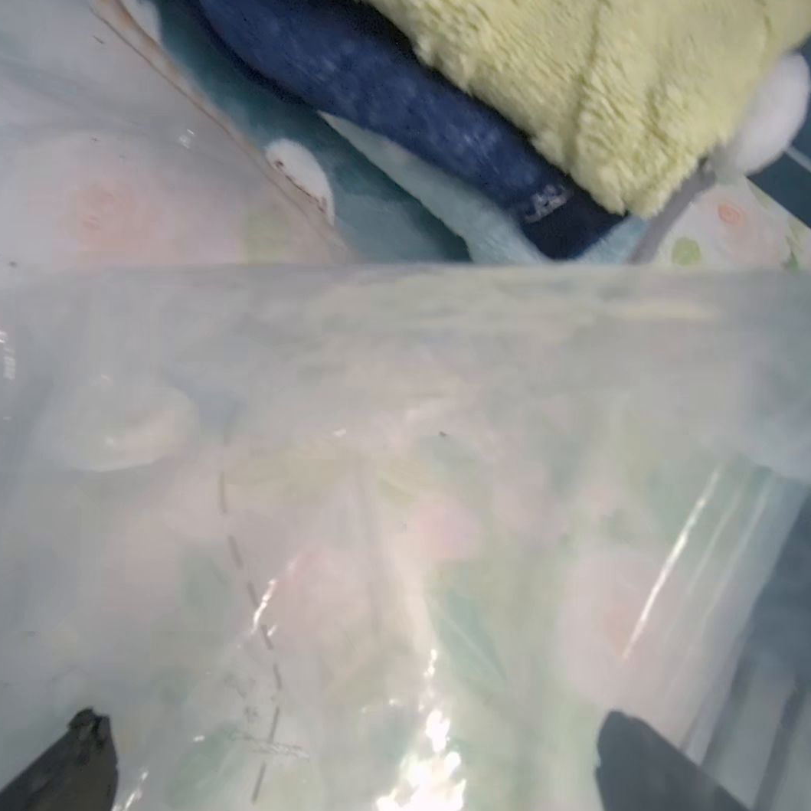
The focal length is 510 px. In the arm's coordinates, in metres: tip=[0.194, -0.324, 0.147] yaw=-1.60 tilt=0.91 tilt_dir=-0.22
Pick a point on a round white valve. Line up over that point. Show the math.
Round white valve: pixel (114, 429)
Spot straight below the gripper: (280, 697)
Error right in the image ≈ -0.084 m
Error up in the image ≈ 0.108 m
Image right, in the arm's axes = (cos(yaw), sin(yaw)) = (cos(-1.60), sin(-1.60)) = (-0.029, -1.000)
Image up, in the arm's axes = (-sin(yaw), cos(yaw)) = (1.000, -0.029)
Move = error right × image right + error up × image up = -0.084 × (-0.029, -1.000) + 0.108 × (1.000, -0.029) = (0.110, 0.081) m
Goal = tip + move = (0.194, -0.324) + (0.110, 0.081) = (0.304, -0.243) m
Distance to move = √(0.110² + 0.081²) = 0.137 m
Already lined up (within 0.02 m)? 0.137 ≥ 0.02, so no
